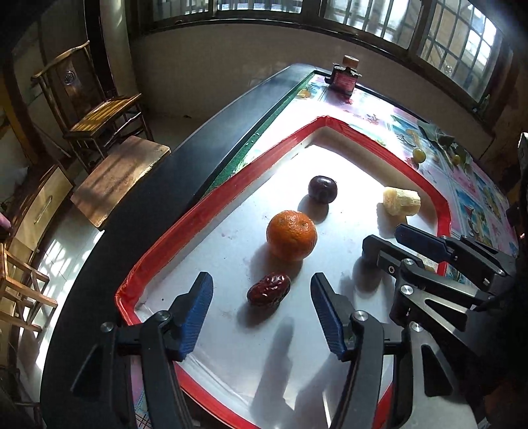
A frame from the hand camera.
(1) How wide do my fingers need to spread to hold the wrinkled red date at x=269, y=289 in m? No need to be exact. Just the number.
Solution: 0.03
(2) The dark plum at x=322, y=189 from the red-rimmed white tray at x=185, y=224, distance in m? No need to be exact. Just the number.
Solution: 0.11
